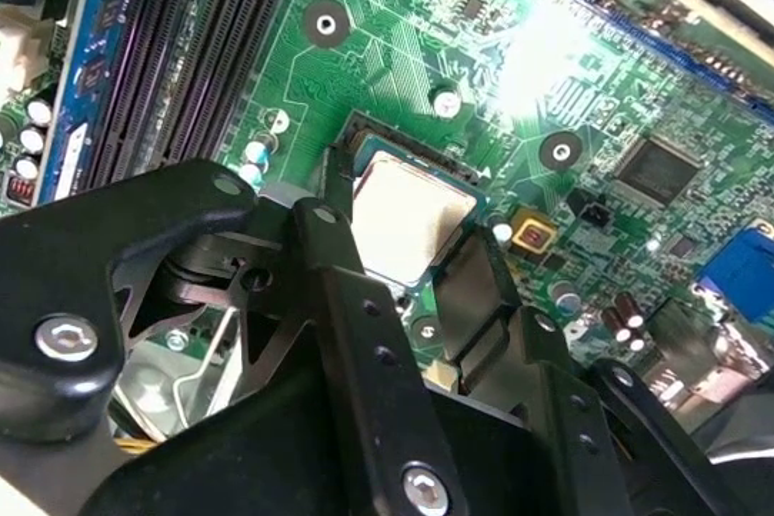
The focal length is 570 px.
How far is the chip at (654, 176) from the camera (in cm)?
16.6
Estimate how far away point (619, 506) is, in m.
0.077
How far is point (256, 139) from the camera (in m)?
0.161
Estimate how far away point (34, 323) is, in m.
0.063
